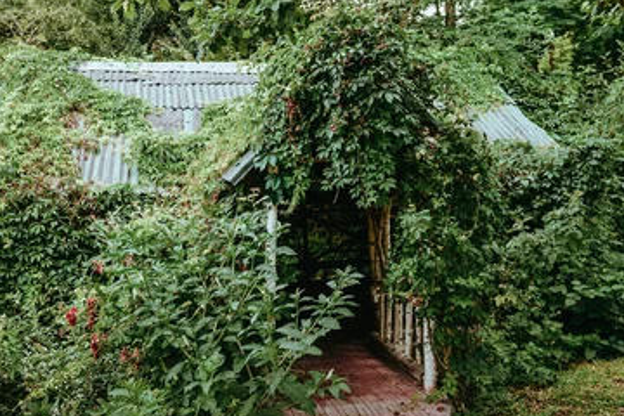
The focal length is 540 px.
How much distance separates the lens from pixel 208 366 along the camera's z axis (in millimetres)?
3513

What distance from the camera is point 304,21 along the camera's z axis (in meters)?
4.07

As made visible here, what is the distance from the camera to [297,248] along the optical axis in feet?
34.2

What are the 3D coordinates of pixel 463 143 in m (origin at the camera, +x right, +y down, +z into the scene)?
(1.61, -0.70, 5.76)

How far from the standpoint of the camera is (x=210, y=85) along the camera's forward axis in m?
10.2

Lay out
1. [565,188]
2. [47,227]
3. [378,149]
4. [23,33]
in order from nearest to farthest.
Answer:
[378,149] → [47,227] → [565,188] → [23,33]

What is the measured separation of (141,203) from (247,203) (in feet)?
5.90

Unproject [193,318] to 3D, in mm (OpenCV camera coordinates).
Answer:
(-917, 837, 4216)

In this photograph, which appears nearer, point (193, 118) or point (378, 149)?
point (378, 149)

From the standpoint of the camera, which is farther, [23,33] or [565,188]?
[23,33]

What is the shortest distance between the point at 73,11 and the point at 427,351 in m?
12.6

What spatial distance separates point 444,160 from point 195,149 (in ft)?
12.4

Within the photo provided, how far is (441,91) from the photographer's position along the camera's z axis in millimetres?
5974

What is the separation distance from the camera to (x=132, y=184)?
23.9ft

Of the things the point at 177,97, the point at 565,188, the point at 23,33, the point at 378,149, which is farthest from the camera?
the point at 23,33

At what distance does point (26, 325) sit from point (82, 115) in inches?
156

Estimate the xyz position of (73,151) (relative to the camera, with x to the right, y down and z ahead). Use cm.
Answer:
(-348, -83, 775)

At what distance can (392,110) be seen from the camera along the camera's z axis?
18.4 feet

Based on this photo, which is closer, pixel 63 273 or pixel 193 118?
pixel 63 273

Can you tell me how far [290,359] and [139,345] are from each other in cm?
119

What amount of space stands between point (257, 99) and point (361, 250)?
4.74m

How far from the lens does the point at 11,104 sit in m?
7.68

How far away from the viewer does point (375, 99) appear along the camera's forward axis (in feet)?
18.2
